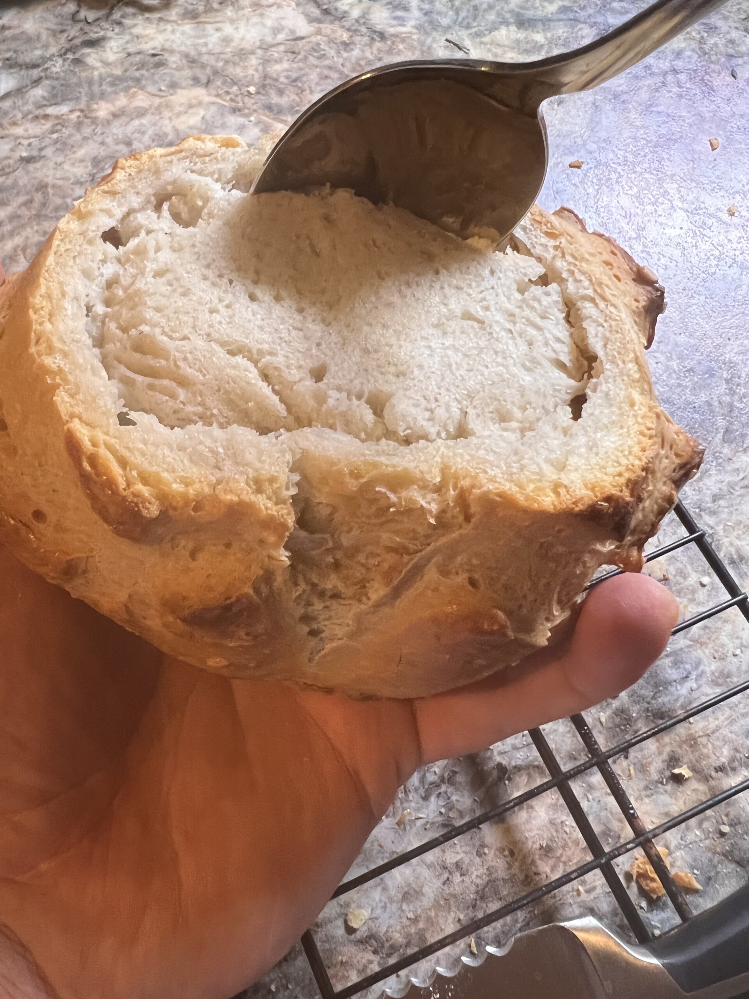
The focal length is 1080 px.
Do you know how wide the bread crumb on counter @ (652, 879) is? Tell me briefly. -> Best guess: 1.8 cm.
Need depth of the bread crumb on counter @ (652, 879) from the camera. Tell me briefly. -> About 26.2 cm from the camera.
